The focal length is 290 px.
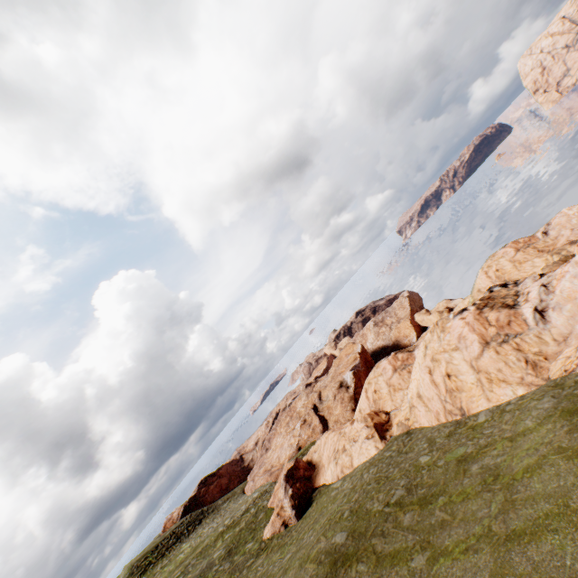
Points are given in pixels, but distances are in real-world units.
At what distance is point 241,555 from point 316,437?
2357 cm

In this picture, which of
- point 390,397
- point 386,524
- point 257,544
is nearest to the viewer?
point 386,524

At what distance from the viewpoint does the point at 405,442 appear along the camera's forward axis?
23438 mm

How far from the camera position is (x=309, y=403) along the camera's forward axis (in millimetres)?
61594

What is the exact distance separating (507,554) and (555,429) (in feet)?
20.3

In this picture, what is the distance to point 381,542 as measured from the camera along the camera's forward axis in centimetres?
1441

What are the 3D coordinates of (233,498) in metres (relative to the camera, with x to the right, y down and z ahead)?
(-10.65, 40.26, 55.41)

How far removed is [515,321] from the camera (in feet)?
65.5

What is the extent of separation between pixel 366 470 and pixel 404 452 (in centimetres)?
383

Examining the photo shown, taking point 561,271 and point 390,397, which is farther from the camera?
point 390,397

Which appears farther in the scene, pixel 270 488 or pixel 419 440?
pixel 270 488

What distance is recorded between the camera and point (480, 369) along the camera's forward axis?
20.6 m

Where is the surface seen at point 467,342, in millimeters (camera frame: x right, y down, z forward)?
(13347, 4021, 21625)

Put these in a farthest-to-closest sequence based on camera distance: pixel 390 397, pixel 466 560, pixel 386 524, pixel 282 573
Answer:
pixel 390 397, pixel 282 573, pixel 386 524, pixel 466 560

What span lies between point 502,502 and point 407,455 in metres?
10.2

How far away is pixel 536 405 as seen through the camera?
50.7 ft

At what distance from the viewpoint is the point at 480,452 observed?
15812 millimetres

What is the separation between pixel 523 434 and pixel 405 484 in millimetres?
7409

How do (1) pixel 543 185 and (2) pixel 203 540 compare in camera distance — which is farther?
(1) pixel 543 185

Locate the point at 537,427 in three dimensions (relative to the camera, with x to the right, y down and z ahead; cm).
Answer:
(1186, 661, 1377)

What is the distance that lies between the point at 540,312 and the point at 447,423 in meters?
10.1

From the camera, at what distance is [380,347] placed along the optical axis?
3039 inches

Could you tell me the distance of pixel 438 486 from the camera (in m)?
15.5
